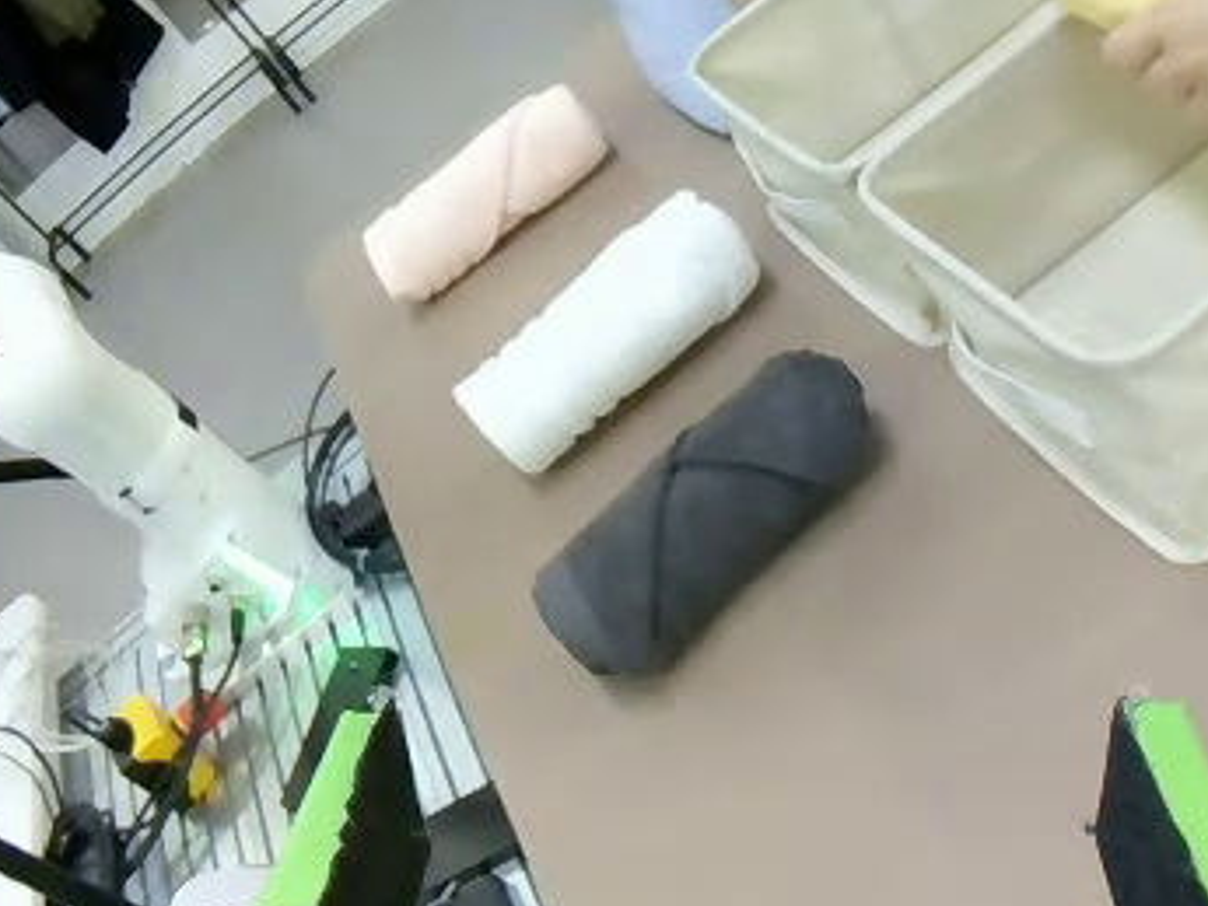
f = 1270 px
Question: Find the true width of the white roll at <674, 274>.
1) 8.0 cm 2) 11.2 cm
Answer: 1

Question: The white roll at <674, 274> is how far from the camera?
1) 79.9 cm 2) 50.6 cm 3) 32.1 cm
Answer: 1

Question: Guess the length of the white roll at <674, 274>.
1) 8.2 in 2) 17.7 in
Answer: 1

